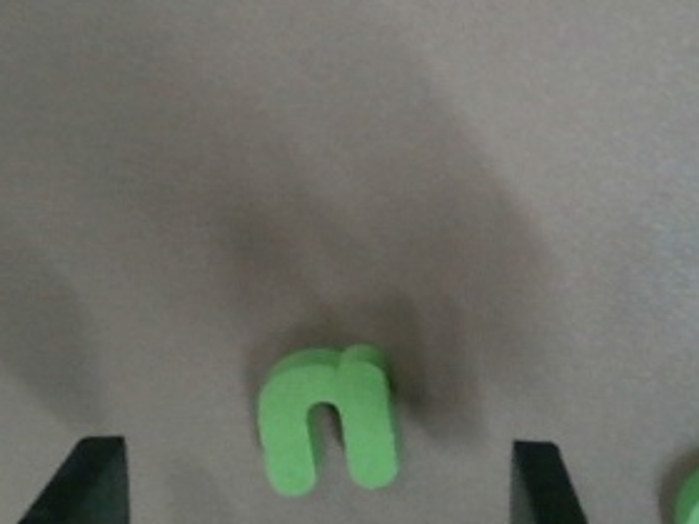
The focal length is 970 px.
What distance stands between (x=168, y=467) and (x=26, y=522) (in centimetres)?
5.2

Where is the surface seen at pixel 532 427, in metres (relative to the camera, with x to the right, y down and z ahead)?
(0.033, 0.029, 0.177)

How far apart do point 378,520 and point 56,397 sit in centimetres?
6.3

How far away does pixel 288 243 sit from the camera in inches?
6.72

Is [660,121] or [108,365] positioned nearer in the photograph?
[660,121]

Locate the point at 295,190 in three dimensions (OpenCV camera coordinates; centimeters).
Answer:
(-0.9, -1.3, 16.8)

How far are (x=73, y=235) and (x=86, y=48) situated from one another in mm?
33

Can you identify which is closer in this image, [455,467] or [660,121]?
[660,121]

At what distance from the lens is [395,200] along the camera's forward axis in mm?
167

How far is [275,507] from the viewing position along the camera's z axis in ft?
0.609

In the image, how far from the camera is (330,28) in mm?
160

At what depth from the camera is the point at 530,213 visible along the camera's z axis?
166 mm

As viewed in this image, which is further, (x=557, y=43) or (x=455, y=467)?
(x=455, y=467)

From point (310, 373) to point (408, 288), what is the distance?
0.022m

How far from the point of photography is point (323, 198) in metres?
0.168

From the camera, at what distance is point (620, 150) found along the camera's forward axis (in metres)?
0.162

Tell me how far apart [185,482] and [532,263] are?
2.99 inches

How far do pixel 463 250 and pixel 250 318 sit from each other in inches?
1.56

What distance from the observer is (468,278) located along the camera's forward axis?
0.170 m

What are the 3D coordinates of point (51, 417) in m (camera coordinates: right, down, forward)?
(-0.055, 0.028, 0.184)

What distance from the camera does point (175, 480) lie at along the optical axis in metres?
0.186
